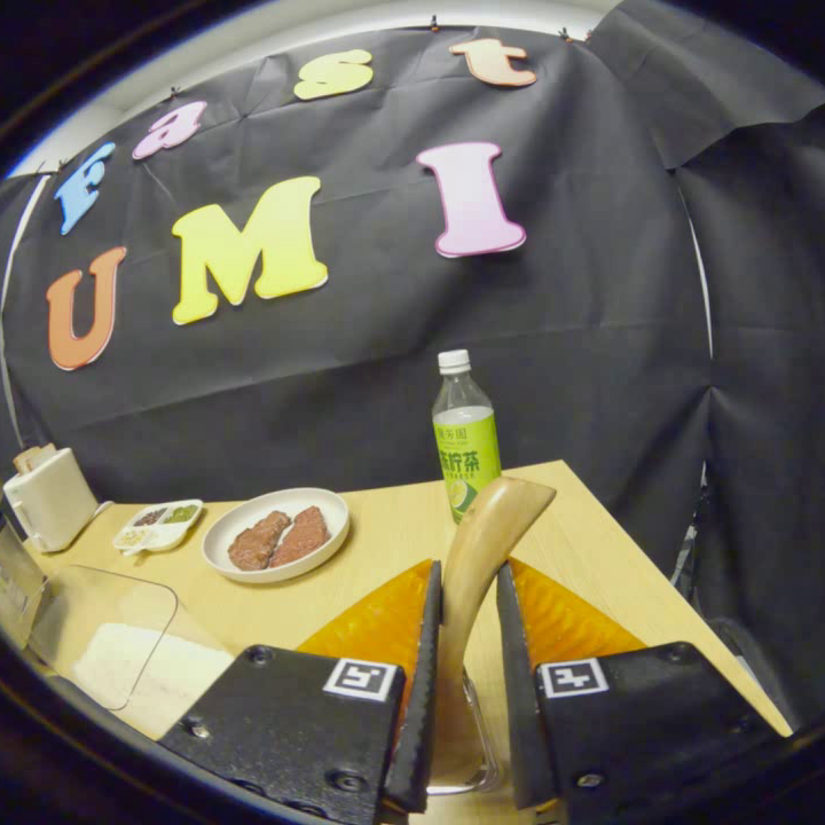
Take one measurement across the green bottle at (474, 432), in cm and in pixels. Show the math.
True span: about 5.9 cm
Edge pixels: (436, 438), (495, 430)
Span in pixels = sqrt((495 - 436)^2 + (438 - 430)^2) = 60 px
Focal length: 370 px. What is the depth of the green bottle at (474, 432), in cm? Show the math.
Distance = focal length * true span / span in pixels = 370 * 5.9 / 60 = 36.4 cm
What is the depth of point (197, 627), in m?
0.232
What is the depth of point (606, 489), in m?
0.729
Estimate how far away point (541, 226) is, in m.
0.596
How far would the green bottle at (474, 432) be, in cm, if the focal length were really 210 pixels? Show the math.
Distance = focal length * true span / span in pixels = 210 * 5.9 / 60 = 20.6 cm
